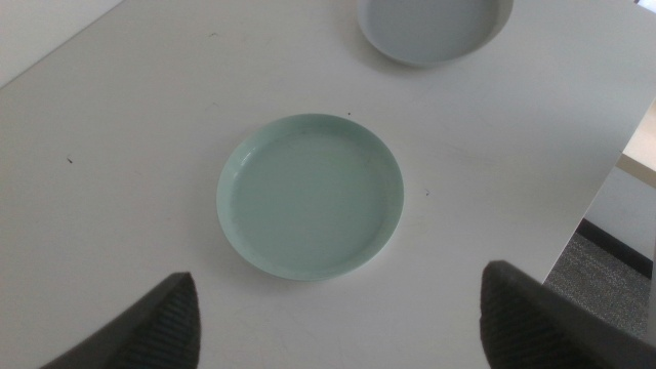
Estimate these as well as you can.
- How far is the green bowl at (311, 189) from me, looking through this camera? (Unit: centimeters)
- 48.8 centimeters
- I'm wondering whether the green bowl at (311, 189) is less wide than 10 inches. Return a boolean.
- True
